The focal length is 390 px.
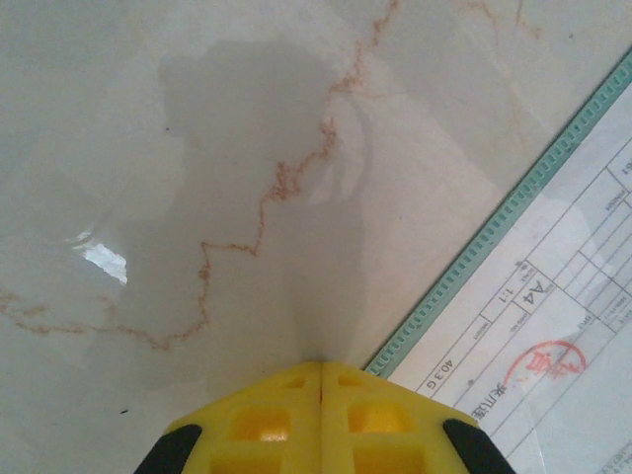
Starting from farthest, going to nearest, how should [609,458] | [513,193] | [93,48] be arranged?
[609,458] → [513,193] → [93,48]

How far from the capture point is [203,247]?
7.7 centimetres

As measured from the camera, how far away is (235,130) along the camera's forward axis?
0.071 metres

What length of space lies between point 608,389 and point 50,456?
14.3 cm

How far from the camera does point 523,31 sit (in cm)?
7.4

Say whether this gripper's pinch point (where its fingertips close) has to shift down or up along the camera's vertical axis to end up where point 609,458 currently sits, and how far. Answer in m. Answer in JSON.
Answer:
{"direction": "down", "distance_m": 0.032}

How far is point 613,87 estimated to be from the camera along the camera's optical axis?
0.264 ft

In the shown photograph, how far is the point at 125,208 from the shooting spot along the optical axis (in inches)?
2.84

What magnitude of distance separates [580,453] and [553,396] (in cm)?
2.6

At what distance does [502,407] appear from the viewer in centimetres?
10.3

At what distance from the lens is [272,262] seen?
0.080 m

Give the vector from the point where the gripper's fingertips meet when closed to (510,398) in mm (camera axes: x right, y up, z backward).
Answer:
(50, -8, -9)

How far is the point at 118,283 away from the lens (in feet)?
0.250

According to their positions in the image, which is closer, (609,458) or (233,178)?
(233,178)

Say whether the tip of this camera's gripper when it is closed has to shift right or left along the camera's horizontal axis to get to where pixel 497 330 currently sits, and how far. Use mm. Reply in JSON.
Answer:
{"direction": "right", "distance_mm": 43}

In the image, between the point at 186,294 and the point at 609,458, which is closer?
the point at 186,294

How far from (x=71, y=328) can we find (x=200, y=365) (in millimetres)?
27

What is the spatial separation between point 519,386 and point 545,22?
0.282 feet

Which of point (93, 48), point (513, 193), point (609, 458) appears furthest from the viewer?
point (609, 458)

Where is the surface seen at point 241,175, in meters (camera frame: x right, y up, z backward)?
(-0.014, 0.012, -0.074)

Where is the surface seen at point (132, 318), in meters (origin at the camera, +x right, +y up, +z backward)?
(-0.038, -0.017, -0.079)

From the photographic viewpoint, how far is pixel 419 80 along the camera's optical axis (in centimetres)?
7.4

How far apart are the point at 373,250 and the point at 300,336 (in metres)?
0.025

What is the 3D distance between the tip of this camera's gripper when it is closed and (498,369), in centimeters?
4.5

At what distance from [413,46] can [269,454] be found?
7.4cm

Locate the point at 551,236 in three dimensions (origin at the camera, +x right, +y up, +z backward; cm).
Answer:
(5.5, 0.0, -8.9)
